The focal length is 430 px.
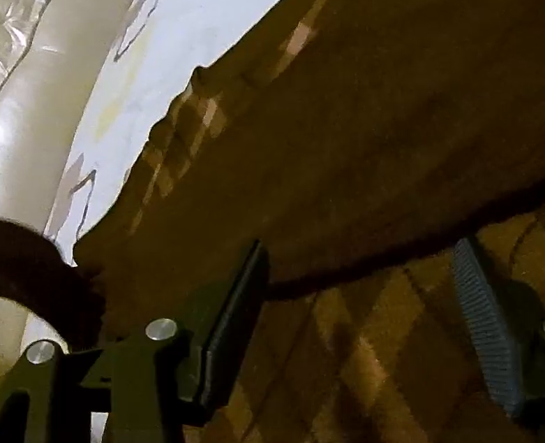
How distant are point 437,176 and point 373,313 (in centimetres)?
4.9

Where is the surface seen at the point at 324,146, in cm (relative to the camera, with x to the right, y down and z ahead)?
(2.2, -3.2, 18.1)

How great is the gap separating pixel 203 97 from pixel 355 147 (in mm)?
202

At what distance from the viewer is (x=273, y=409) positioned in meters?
0.161

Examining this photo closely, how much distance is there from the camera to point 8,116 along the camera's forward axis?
1.008 m

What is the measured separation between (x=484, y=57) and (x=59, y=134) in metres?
1.156

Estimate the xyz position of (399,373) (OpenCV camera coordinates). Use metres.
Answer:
(0.036, 0.047, 0.121)

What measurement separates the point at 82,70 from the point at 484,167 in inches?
49.95

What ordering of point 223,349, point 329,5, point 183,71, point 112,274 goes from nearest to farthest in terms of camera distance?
point 223,349, point 329,5, point 112,274, point 183,71

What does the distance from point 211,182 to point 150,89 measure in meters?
0.343

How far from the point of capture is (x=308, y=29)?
22.8cm

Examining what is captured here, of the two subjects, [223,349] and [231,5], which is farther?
[231,5]

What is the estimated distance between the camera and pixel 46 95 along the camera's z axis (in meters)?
1.070

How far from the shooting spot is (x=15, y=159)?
98.4 centimetres

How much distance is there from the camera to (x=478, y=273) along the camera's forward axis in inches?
3.55

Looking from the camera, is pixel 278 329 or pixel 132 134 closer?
pixel 278 329

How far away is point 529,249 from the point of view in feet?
0.320

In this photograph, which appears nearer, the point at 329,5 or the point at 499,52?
the point at 499,52

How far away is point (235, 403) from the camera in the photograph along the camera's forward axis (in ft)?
0.596

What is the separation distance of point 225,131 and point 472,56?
0.173 m

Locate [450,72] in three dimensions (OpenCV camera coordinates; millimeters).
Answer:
(61, -50, 133)

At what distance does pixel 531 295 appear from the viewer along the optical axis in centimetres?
8.0

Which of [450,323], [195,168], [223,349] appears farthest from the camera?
[195,168]
